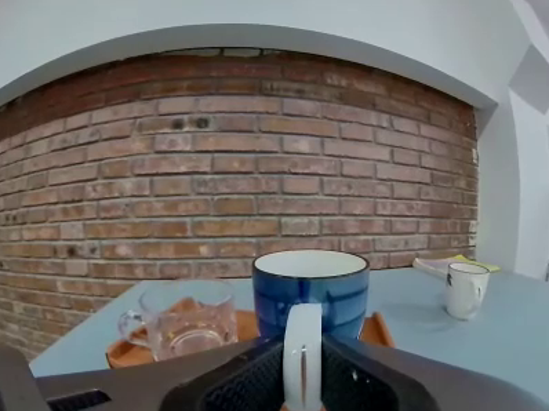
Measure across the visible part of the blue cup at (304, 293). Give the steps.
True size: about 6.6 cm
Edges: (254, 293), (367, 293)
Size in the image = 367 - 254 = 113 px
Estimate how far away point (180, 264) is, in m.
0.532
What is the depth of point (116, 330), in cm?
27.0
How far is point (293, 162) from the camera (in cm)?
56.4
